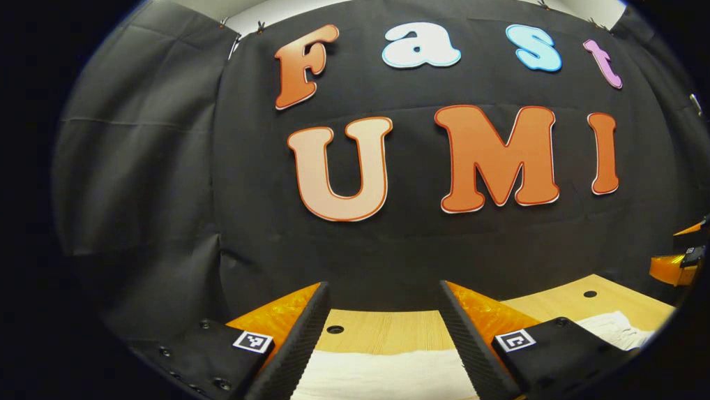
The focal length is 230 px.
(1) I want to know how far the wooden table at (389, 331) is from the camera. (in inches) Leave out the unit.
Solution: 25
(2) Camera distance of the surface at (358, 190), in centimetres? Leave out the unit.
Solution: 67
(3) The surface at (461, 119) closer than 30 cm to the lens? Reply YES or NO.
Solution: NO
